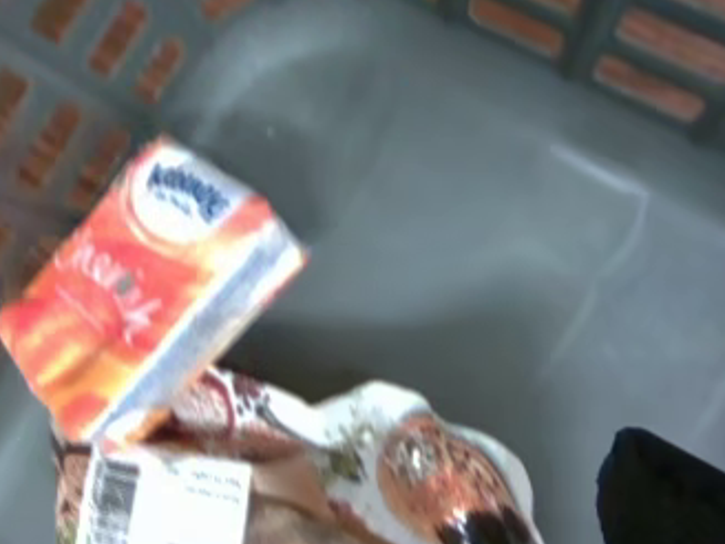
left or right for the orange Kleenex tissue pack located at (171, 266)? left
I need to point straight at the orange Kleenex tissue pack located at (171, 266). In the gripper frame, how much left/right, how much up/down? left: 1.0 inches, then down: 1.0 inches
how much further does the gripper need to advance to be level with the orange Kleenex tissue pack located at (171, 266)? 3.6 inches
